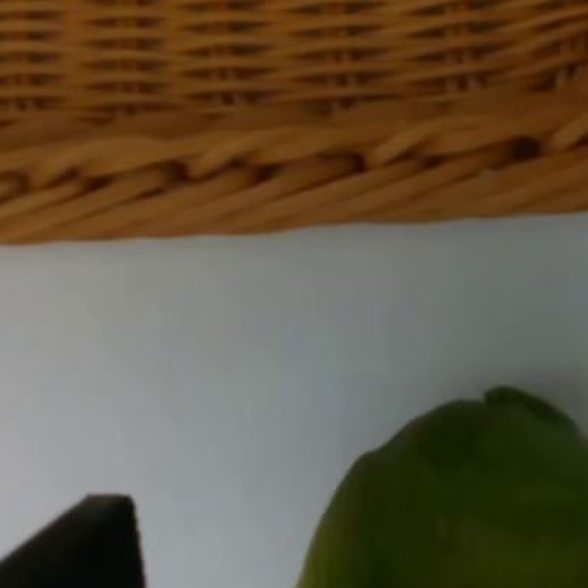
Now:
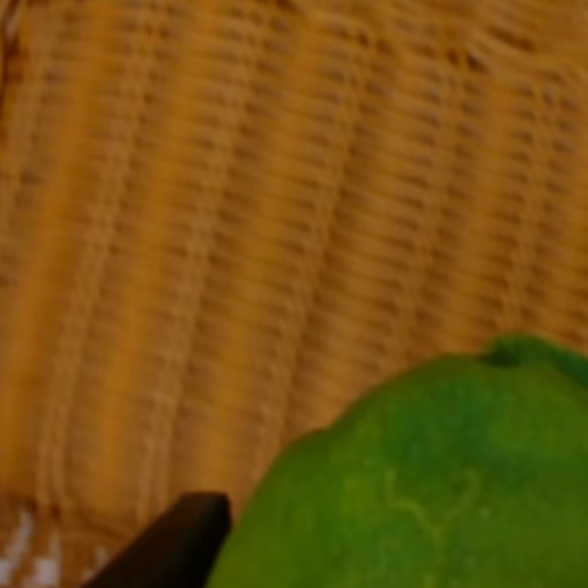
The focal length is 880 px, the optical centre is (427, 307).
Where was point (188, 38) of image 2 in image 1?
out of view
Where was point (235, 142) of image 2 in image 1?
out of view
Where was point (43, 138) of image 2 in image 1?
out of view
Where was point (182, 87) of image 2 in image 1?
out of view
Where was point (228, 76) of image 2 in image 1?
out of view
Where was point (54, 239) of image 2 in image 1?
out of view
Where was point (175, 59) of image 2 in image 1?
out of view
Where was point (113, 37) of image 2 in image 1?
out of view
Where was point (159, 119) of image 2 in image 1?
out of view
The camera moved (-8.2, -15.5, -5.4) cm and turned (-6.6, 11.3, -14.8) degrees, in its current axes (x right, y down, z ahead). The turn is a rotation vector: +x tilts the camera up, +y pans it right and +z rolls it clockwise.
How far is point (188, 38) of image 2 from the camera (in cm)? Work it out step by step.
In image 1: out of view, so can't triangulate
Estimated depth: about 21.3 cm
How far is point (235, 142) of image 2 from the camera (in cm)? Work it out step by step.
In image 1: out of view, so can't triangulate
Estimated depth: about 21.6 cm
